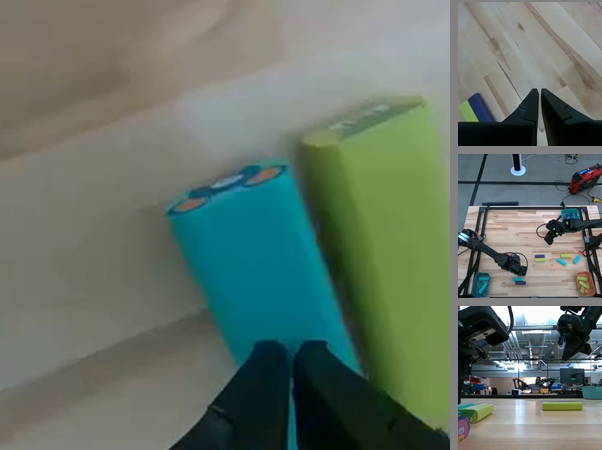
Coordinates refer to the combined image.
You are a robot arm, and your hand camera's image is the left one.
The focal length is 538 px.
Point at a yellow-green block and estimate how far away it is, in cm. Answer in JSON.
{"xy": [394, 250], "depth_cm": 11.2}
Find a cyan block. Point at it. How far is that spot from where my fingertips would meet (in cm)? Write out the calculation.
Where the fingertips would meet: at (291, 364), depth: about 11.0 cm
Cyan block: at (262, 273), depth: about 10.3 cm
Forward = object depth - fingertip depth = 10.3 - 11.0 = -0.7 cm
Right of the fingertips: about -0.6 cm
Down from the fingertips: about -1.8 cm
Straight-line distance = sqrt(forward^2 + right^2 + down^2) = sqrt((-0.7)^2 + (-0.6)^2 + (-1.8)^2) = 2.0 cm
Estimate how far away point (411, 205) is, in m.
0.110
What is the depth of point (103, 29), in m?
0.096
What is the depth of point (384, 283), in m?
0.114
